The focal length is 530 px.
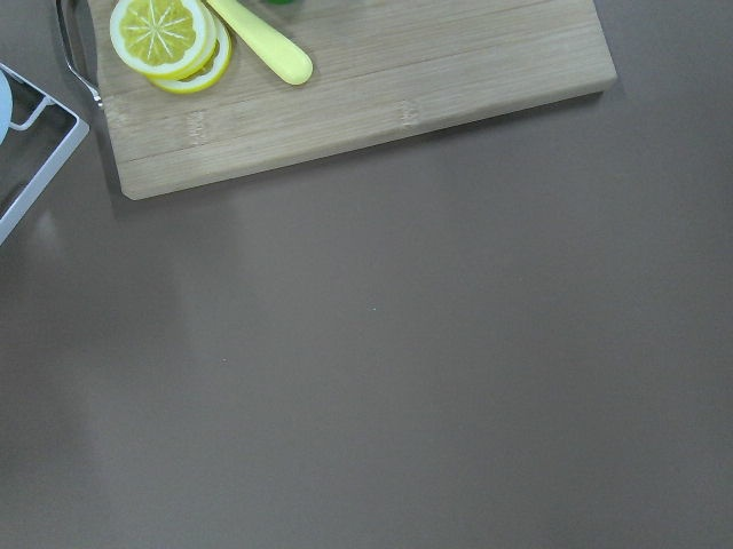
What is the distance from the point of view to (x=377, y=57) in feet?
1.133

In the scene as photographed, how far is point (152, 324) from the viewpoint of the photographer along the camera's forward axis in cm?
33.5

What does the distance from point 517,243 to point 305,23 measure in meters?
0.199

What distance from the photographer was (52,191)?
0.340 meters

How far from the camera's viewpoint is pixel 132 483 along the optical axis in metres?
0.326

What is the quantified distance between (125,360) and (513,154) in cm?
28.5

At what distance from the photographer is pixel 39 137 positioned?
339 mm

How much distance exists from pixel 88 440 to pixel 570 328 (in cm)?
31.3

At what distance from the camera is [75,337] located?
0.332 m

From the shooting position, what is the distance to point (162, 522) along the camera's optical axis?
32.4 centimetres

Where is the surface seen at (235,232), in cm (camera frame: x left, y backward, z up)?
(8.5, -34.4, 2.9)

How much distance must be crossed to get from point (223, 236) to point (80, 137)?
112 mm

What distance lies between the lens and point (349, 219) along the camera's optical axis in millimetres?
349

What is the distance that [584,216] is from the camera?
0.359 metres

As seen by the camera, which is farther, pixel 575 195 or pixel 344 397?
pixel 575 195

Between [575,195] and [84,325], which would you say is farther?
[575,195]

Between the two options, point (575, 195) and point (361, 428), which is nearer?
point (361, 428)

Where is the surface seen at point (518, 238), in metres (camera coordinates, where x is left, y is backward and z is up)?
(-0.101, -0.354, 0.026)

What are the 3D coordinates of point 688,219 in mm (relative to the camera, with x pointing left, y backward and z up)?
(-220, -363, 40)

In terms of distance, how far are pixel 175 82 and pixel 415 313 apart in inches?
8.17

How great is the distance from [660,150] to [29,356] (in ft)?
1.427
